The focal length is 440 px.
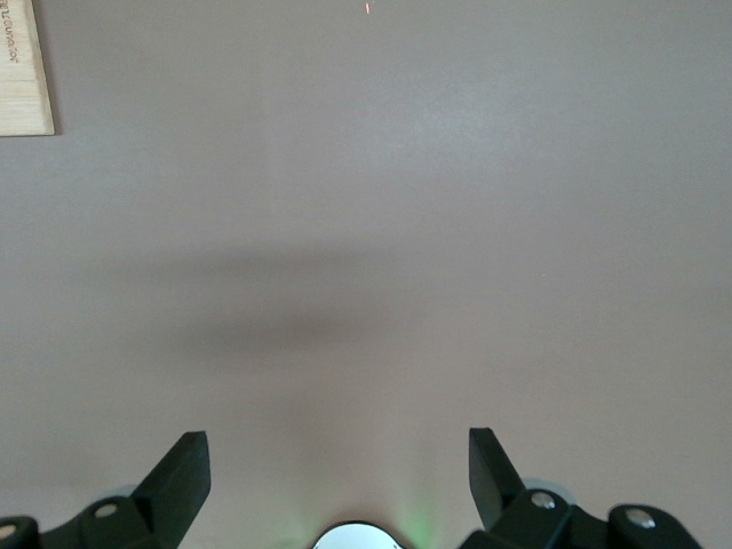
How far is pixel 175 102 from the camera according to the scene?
56.8cm

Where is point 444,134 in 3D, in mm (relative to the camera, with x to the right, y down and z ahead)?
(97, -183, 569)

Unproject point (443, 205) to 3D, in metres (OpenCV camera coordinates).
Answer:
(0.099, -0.094, 0.589)

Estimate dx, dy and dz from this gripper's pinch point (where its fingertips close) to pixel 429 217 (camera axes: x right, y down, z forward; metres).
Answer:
(0.092, -0.138, 0.430)

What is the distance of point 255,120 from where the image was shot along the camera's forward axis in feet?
1.871

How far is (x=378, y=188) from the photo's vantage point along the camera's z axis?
58.6 cm

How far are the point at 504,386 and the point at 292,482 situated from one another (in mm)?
360

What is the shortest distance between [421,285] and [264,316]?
225 millimetres

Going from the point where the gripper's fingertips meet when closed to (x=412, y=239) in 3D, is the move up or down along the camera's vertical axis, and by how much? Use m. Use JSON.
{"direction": "up", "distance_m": 0.109}

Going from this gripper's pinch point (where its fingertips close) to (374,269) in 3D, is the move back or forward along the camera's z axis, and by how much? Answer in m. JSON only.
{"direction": "forward", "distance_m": 0.447}

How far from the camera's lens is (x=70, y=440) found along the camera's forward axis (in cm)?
68.0

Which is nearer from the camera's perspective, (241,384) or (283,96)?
(283,96)

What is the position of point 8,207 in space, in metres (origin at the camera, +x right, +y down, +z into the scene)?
(-0.494, -0.094, 0.601)

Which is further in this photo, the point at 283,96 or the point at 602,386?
the point at 602,386

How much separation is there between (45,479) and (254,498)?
1.093 ft

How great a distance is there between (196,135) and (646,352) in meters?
0.692

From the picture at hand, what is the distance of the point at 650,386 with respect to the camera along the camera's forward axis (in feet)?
2.098

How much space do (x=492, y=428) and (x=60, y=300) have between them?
0.658 metres

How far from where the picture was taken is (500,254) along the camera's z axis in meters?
0.602

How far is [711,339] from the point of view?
2.038 ft

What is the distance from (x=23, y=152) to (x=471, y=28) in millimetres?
606

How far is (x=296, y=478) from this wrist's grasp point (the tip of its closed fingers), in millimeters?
591

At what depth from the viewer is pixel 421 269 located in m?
0.609

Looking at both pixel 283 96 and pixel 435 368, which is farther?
pixel 435 368

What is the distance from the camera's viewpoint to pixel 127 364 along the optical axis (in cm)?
64.9
